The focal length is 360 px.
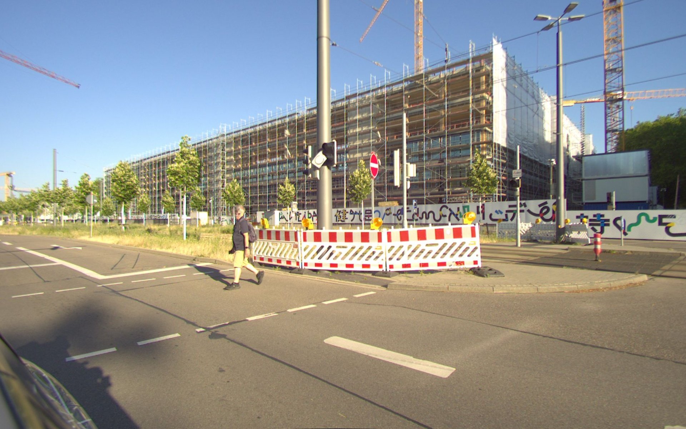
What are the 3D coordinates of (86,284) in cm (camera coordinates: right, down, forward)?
(-577, 158, 819)

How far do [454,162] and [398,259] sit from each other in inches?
1491

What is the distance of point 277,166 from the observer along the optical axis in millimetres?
70372

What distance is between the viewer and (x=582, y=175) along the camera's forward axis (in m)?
43.4

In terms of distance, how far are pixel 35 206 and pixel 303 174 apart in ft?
135

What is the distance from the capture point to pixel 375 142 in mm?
54527

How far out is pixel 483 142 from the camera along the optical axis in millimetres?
41941

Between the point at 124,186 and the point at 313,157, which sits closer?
the point at 124,186

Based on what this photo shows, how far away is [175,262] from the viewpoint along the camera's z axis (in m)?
11.7

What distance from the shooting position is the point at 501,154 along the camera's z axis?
163 ft

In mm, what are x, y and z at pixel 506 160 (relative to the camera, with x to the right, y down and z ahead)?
(22411, -6817, 47461)

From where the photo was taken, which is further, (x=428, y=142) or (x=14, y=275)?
(x=428, y=142)

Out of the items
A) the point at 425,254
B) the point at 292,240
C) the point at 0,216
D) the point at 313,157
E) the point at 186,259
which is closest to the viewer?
the point at 292,240

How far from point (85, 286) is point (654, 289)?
37.2ft

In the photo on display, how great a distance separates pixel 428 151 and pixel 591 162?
19030mm

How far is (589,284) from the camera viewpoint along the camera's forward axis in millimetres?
6515

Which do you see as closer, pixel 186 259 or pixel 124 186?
pixel 186 259

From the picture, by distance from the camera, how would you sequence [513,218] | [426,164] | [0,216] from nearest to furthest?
[513,218], [426,164], [0,216]

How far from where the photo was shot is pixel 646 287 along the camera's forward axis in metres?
6.55

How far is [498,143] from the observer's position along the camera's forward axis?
4234 cm

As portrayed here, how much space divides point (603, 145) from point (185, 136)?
181 ft

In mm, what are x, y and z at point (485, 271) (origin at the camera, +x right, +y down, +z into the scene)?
(3120, 1188, 7549)

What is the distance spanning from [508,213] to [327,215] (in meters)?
25.8
